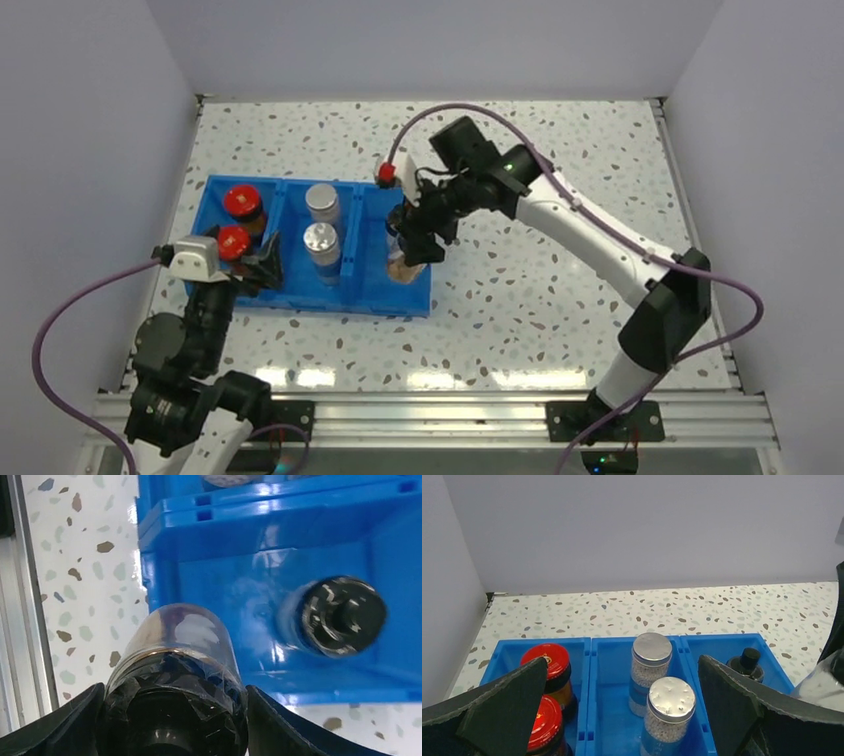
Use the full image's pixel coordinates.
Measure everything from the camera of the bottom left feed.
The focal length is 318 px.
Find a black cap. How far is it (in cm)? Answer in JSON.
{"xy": [339, 616], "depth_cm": 19.8}
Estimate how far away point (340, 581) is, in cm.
21.4
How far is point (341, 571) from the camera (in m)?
0.316
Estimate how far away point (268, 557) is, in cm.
32.7
